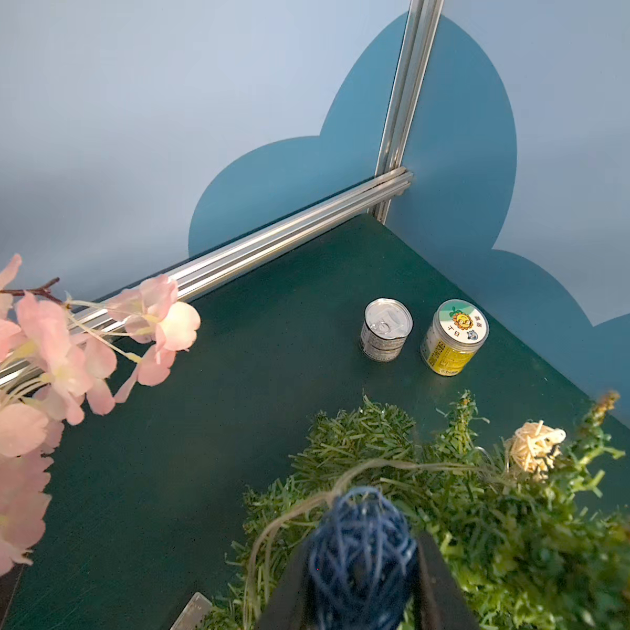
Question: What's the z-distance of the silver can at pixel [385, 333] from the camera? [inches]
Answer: 20.7 in

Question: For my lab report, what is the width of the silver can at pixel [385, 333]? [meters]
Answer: 0.070 m

